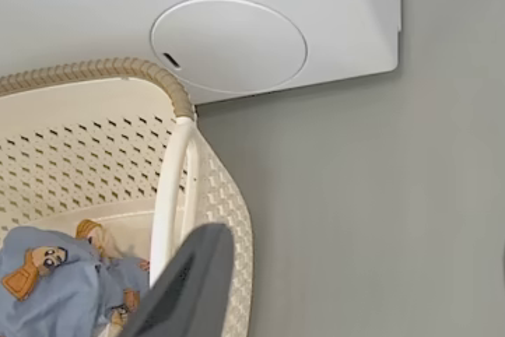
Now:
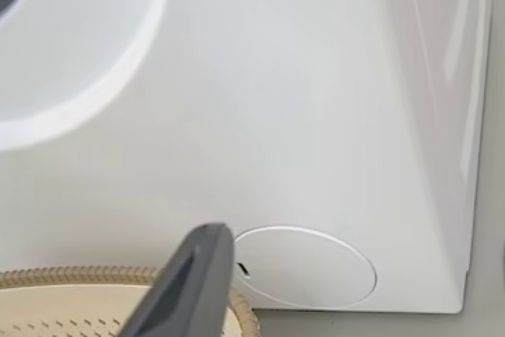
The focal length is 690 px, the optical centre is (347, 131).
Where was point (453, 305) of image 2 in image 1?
[389, 63]
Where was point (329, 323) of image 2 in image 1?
[268, 104]
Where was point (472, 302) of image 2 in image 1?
[407, 63]
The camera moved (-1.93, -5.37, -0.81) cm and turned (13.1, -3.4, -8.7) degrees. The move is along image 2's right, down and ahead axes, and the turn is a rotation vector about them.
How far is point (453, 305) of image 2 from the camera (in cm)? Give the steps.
Same point in image 1: (389, 63)
Lens distortion: small
With the camera's turn undone = (389, 63) rotated by (-13.1, 3.4, 8.7) degrees = (428, 231)
Disparity in y = 231 - 305 = -74 px
Pixels from centre = 231 - 131 = 100 px
Depth = (focal length * move down - pixels from centre * move ahead) / disparity = (690 * (-5.37) - 100 * (-0.81)) / (-74) = (-3705.3 - (-81)) / (-74) = -3624.3 / (-74) = 49.0 cm
